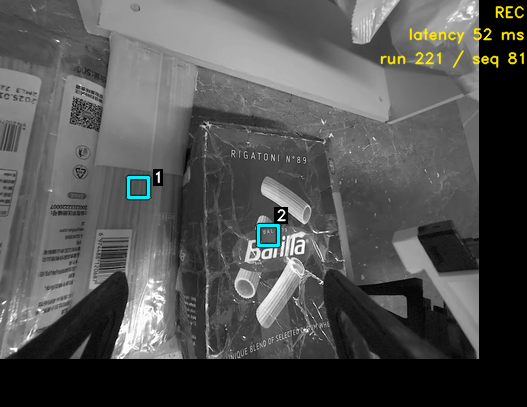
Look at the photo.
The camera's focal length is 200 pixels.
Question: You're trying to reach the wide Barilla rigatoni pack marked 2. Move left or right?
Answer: Right

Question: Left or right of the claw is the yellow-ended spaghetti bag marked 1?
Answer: Left

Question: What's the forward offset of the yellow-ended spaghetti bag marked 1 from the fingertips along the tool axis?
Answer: 9 cm

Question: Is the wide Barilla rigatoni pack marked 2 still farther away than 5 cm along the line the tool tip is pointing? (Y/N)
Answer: Y

